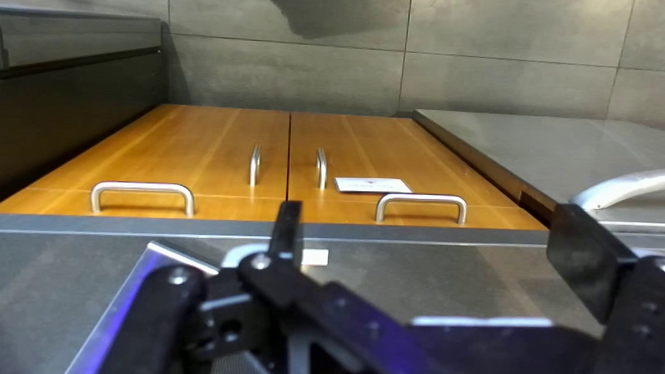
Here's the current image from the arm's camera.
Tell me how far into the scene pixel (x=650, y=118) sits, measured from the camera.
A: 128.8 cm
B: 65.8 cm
A
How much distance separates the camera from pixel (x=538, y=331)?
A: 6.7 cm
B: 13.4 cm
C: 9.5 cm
C
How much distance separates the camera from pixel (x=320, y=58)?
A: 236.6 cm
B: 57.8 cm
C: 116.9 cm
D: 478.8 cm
C
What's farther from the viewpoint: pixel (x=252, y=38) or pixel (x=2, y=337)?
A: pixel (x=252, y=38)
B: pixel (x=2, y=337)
A
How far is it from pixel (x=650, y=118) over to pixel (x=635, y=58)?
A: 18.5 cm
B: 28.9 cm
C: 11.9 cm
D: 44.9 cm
A
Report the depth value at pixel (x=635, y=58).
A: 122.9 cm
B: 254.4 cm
A
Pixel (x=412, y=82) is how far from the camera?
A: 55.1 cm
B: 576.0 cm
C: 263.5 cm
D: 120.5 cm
D
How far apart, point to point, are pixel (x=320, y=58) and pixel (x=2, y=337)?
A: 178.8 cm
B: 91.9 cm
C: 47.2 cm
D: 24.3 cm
B
